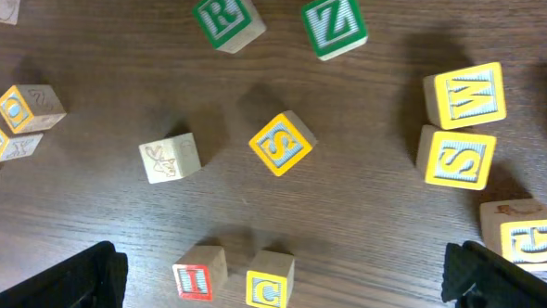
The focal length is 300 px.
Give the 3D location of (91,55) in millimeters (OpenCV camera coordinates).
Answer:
(-152, -83, 246)

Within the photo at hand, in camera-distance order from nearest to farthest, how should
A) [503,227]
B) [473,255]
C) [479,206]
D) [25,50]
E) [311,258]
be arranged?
[473,255] < [503,227] < [479,206] < [311,258] < [25,50]

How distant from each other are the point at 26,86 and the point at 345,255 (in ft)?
0.954

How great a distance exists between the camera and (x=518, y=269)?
73 mm

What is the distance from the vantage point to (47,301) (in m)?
0.063

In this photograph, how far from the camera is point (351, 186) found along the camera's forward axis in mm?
215

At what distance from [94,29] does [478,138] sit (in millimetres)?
284

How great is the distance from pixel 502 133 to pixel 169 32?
23.6cm

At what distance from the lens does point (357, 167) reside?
0.693ft

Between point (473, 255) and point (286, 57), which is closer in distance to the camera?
point (473, 255)

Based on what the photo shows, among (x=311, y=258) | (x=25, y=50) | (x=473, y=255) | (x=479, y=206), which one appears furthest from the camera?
(x=25, y=50)

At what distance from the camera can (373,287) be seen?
0.228 metres

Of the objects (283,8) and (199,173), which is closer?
(283,8)

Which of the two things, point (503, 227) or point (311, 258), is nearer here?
point (503, 227)

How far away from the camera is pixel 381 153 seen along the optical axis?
0.673 ft

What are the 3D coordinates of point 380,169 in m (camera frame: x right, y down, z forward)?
(0.074, 0.010, 0.208)

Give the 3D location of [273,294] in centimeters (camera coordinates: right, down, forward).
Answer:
(0.0, 10.1, 21.6)

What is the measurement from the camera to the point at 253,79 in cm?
21.6

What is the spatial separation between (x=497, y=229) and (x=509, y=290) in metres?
0.130

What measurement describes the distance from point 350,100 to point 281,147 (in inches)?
2.28

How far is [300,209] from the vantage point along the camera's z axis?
22.9cm

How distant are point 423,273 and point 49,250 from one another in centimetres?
35.5

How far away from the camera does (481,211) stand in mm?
194
